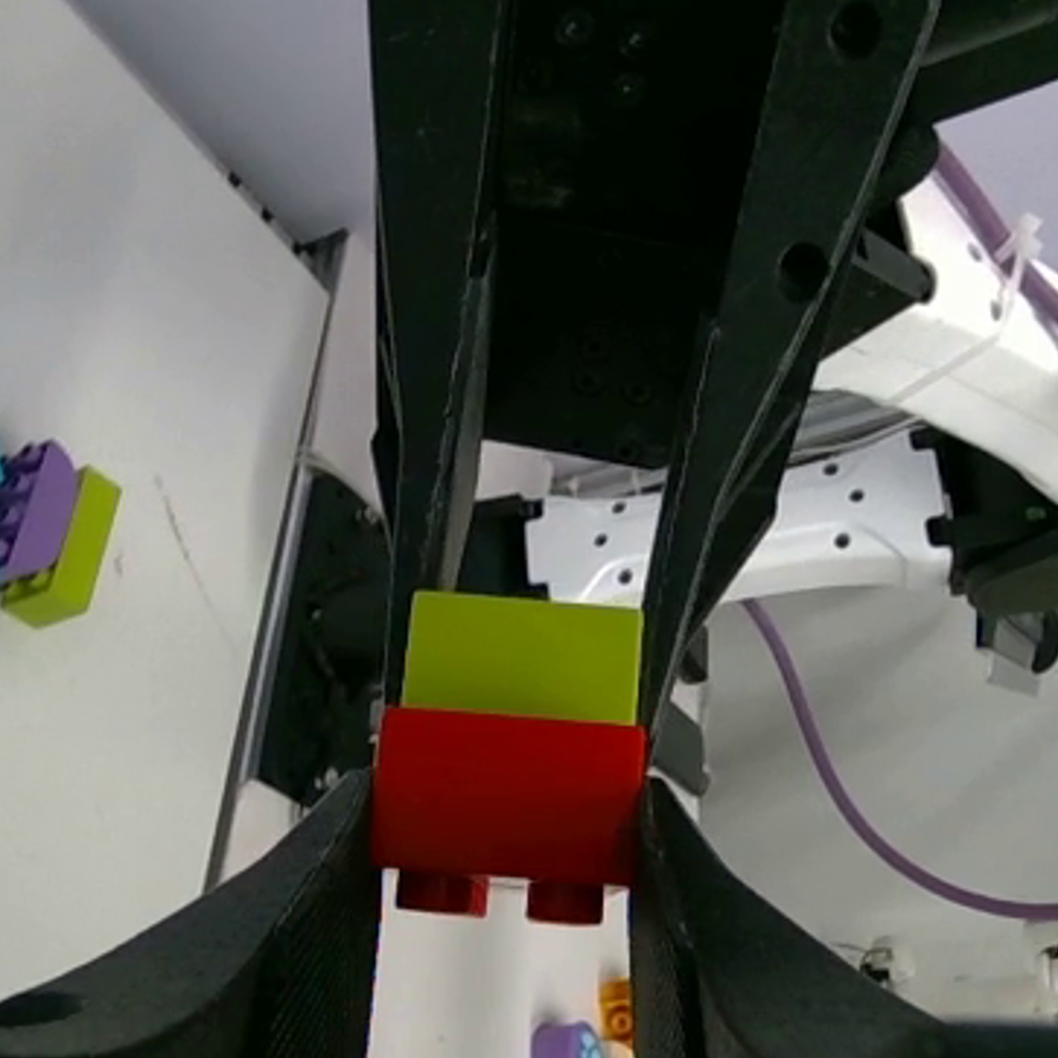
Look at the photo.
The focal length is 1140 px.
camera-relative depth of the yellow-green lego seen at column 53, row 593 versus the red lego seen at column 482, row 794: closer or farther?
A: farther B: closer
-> A
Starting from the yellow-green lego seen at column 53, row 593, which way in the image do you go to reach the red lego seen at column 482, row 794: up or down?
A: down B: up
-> A
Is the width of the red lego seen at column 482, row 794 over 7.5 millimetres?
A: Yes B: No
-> A
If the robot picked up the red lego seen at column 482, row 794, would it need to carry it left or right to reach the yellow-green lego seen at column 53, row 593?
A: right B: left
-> B
